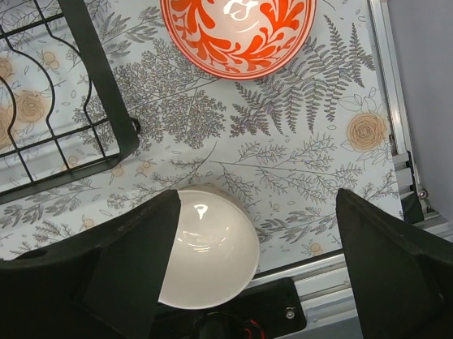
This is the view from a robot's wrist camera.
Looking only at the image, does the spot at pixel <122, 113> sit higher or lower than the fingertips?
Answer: Higher
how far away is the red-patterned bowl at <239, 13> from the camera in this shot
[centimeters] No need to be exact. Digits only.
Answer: 28
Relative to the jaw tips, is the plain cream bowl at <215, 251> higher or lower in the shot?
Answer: Lower
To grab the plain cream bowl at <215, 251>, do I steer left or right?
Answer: left
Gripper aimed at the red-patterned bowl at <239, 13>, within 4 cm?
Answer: Yep
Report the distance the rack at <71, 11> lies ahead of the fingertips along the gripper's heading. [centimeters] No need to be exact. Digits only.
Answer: 15
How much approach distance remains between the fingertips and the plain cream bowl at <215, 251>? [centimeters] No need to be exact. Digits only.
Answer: 6
